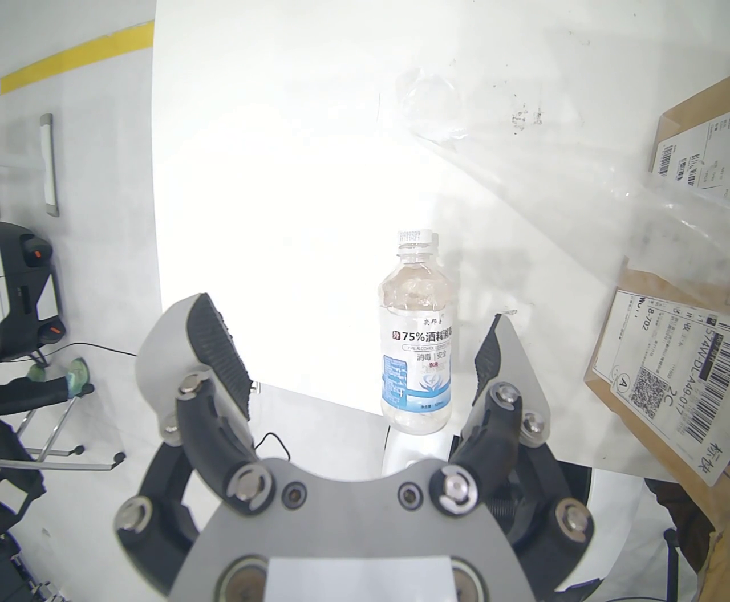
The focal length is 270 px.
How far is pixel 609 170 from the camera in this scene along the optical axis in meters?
0.206

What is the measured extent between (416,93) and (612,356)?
0.900 feet

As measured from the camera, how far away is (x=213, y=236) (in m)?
0.326

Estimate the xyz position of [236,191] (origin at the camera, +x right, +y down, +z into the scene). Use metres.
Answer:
(-0.134, -0.127, 0.303)

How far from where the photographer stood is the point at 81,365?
1.469 meters

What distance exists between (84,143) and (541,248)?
5.824ft

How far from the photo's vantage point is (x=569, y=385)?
25.3 centimetres

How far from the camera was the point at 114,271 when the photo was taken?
4.033 feet

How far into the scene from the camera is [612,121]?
0.198m

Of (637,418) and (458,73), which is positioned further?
(458,73)

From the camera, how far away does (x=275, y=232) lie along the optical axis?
30.2 cm

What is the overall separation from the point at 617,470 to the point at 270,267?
16.88 inches

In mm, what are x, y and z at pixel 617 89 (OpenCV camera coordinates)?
(208, -170, 191)

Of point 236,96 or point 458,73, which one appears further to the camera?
point 236,96

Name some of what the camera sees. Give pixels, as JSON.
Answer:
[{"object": "clear bottle", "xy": [416, 353]}]

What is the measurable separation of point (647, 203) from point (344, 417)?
41.67 inches

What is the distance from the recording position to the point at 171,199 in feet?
1.085

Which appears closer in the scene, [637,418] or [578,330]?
[637,418]
